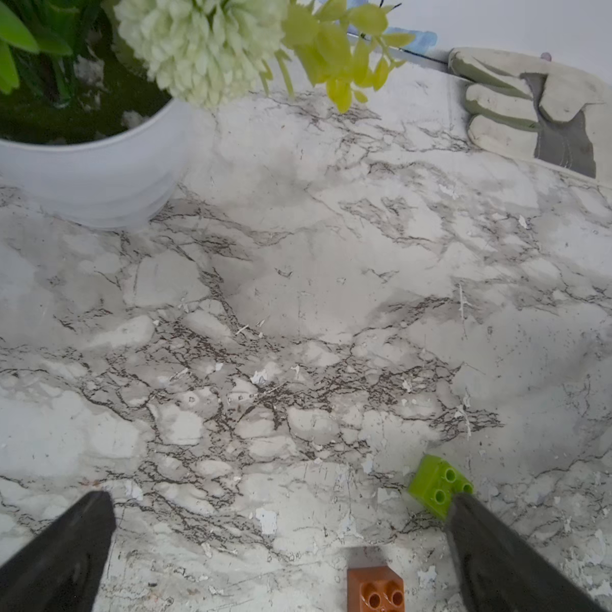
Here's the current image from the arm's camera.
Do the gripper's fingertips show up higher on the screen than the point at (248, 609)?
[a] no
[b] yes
[b] yes
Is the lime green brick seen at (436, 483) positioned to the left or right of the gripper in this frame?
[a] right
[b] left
[a] right
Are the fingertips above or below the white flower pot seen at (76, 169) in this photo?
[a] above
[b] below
[b] below
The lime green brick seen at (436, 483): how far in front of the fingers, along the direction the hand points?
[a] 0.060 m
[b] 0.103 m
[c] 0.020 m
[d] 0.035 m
[b] 0.103 m
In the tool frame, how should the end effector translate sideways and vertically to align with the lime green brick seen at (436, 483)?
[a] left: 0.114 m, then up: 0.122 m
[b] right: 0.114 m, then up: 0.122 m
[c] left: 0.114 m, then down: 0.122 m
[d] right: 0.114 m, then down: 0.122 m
[d] right: 0.114 m, then down: 0.122 m
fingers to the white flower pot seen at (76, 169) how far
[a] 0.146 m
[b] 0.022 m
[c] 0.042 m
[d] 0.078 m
[a] 0.146 m
